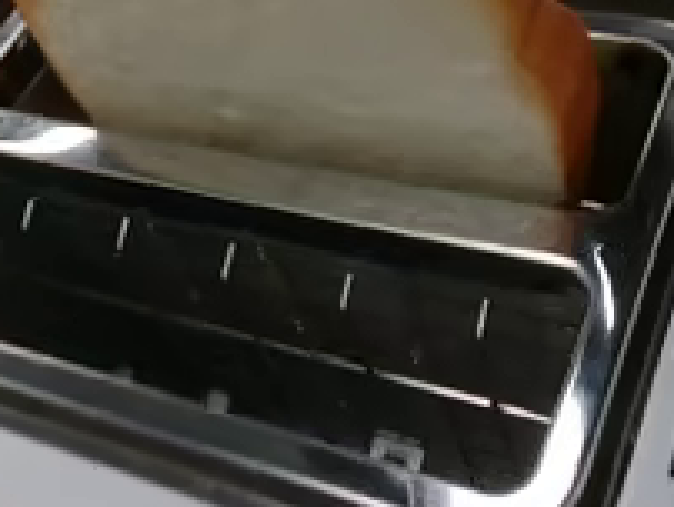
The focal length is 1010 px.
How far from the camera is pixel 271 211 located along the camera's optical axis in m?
0.175

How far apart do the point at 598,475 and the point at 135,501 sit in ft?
0.217

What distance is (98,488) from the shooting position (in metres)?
0.153

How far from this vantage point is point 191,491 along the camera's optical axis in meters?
0.149

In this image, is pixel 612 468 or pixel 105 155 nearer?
pixel 612 468

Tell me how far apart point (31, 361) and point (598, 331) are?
0.299 ft

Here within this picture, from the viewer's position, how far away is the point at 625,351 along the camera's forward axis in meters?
0.144

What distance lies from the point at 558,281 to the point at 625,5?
5.7 cm

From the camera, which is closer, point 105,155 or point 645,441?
point 645,441

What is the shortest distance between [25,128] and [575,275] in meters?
0.110

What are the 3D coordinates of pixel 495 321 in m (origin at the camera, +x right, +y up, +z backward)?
(0.027, -0.012, -0.172)

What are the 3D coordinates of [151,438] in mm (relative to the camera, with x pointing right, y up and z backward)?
(-28, -28, -155)

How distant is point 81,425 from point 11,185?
6.3cm

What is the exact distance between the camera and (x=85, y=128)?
0.643 feet

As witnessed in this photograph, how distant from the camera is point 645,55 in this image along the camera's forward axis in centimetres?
17.6

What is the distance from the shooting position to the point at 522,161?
0.536 ft

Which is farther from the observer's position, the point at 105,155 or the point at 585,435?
the point at 105,155

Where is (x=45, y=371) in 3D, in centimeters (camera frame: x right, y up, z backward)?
(-4.8, -2.0, -16.7)

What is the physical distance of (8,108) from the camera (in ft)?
0.683

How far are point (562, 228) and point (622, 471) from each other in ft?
0.130

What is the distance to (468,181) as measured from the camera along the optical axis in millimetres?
171
